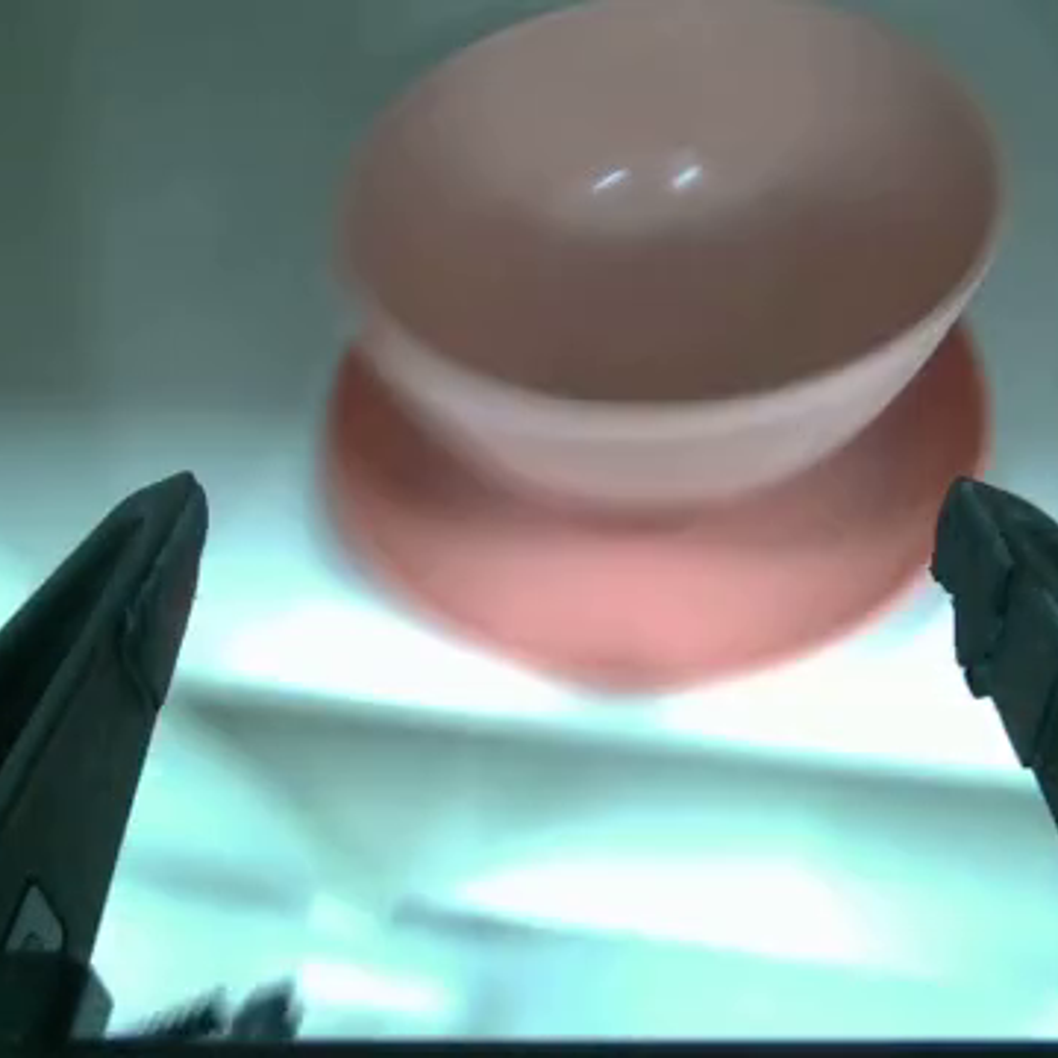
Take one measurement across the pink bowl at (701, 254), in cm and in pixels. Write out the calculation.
True size ≈ 13.0 cm
Edges: (342, 254), (988, 254)
Size in pixels = 988 - 342 = 646 px
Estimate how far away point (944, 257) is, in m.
0.189
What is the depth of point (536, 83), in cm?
23.9
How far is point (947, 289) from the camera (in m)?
0.183
